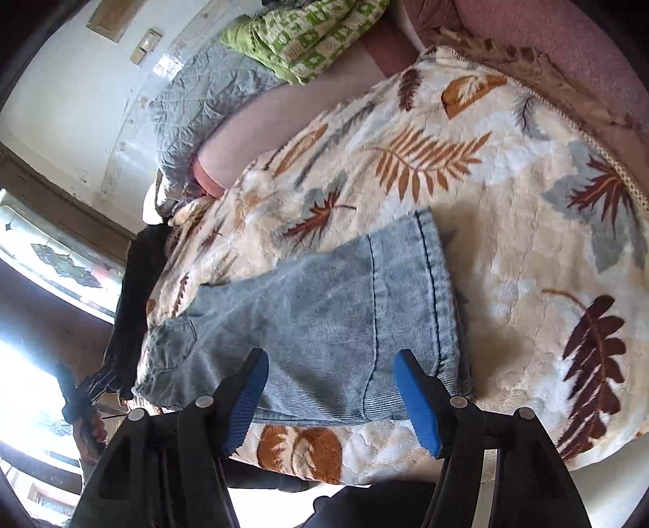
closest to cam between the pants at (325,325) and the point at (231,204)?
the pants at (325,325)

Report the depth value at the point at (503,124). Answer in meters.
roughly 0.194 m

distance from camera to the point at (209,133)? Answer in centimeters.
roughly 60.6 cm

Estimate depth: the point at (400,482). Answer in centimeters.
roughly 13.9 cm

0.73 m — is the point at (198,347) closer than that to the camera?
yes

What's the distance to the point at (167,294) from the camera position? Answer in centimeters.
roughly 61.2 cm

